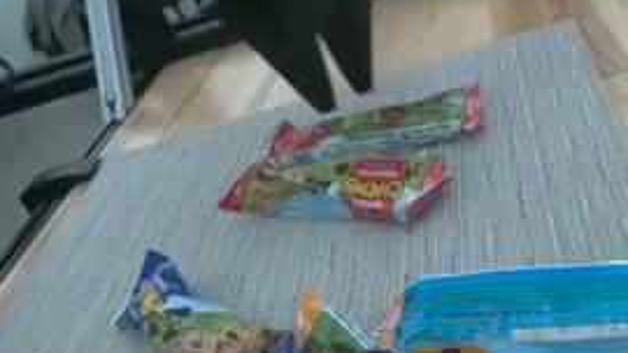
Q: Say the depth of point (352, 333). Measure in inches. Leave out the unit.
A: 11.4
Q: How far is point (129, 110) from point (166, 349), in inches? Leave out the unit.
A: 16.4
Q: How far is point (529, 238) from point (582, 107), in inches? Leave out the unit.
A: 4.6
